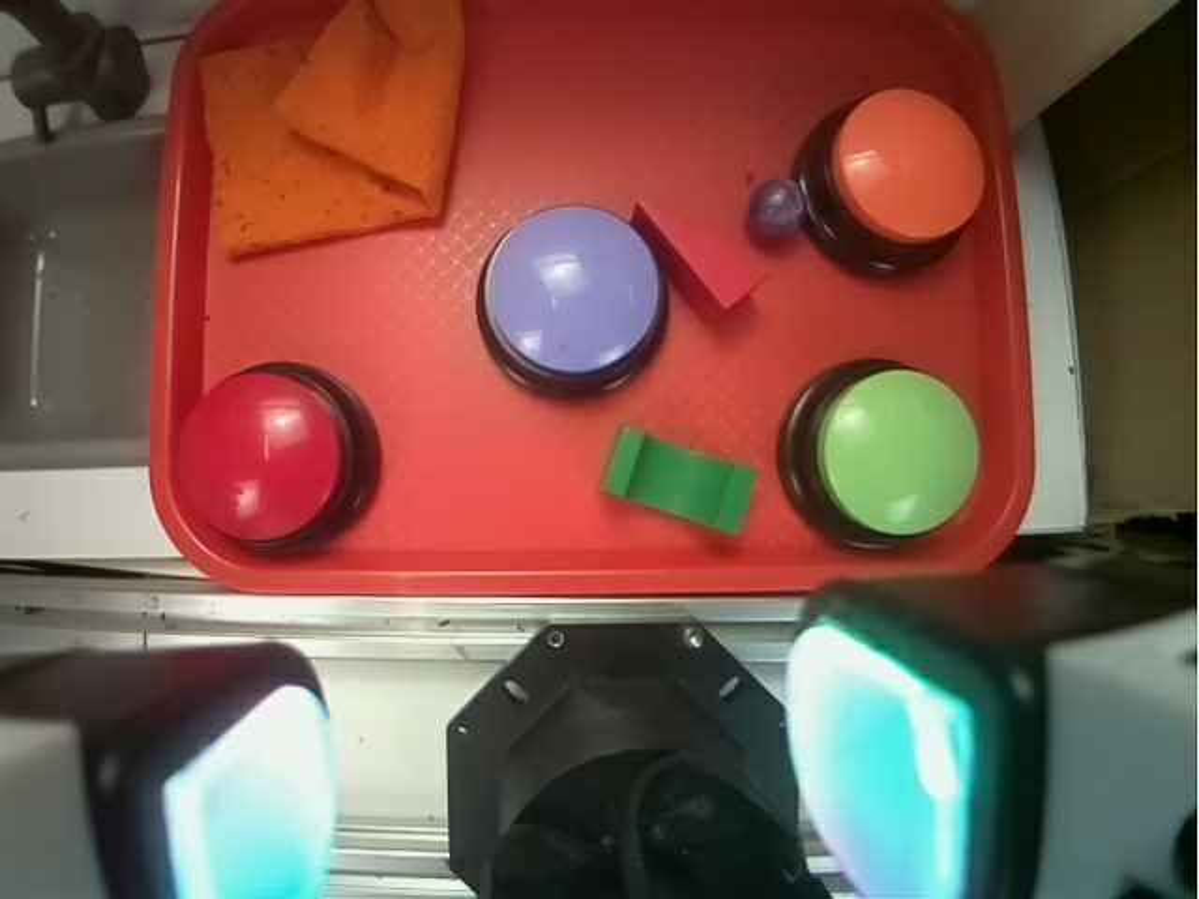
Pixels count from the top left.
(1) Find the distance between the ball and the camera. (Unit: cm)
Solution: 27.5
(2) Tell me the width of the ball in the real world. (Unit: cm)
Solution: 2.4
